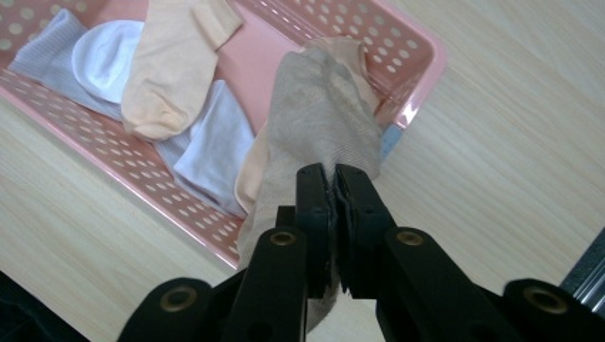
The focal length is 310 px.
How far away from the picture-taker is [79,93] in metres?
0.280

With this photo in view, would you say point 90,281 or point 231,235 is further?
point 90,281

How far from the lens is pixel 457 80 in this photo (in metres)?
0.294

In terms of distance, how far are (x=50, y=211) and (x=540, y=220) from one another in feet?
1.527

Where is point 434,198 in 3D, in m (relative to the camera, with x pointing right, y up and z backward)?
(0.126, -0.027, -0.293)

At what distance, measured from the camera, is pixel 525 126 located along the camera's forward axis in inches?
11.59

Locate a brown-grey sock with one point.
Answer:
(321, 113)

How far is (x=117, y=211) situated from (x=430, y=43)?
0.991 ft

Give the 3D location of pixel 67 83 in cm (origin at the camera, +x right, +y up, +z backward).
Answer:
(-20.9, 7.8, -27.5)

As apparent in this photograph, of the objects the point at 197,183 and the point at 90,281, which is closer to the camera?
the point at 197,183

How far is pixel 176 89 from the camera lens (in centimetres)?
26.6

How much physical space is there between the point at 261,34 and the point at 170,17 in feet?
0.277

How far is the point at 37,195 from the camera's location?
0.292m

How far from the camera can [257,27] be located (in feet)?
0.961

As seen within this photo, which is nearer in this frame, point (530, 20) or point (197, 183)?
point (197, 183)

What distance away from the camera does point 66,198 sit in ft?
0.957

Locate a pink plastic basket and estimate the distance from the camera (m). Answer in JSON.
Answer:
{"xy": [417, 49], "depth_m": 0.227}

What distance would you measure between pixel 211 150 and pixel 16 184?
0.199m

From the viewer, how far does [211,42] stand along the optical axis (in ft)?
0.945
